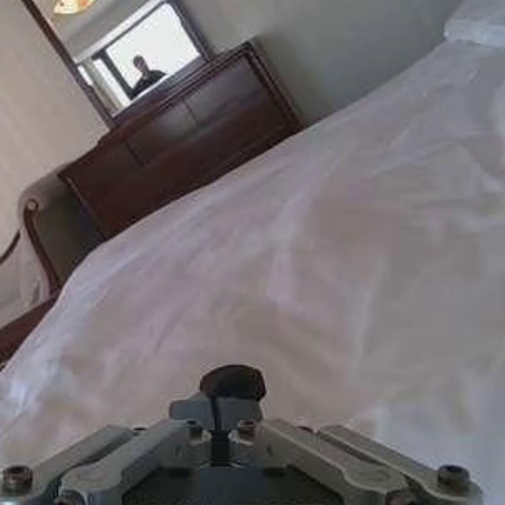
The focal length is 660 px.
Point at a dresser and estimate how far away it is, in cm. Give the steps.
Position in the image: (225, 114)
Edges: (80, 199), (276, 82)
Apparent size = √((276 - 80)² + (199 - 82)²) = 228 px
Physical size ≈ 114.6 cm
Distance = focal length × physical size / apparent size = 660 × 114.6 / 228 = 331.7 cm
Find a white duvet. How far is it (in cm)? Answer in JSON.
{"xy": [465, 272], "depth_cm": 53.4}
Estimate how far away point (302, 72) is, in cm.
341.1
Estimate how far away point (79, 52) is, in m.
3.55
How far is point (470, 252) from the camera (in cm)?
55.7
